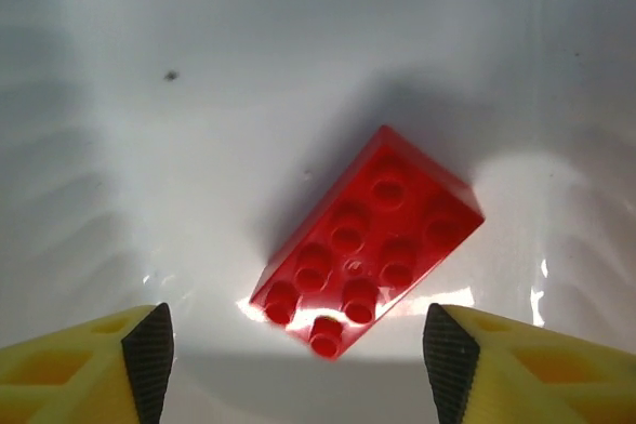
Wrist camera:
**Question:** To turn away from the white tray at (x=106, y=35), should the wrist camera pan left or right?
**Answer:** right

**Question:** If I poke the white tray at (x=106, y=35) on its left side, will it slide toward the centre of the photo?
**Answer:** yes

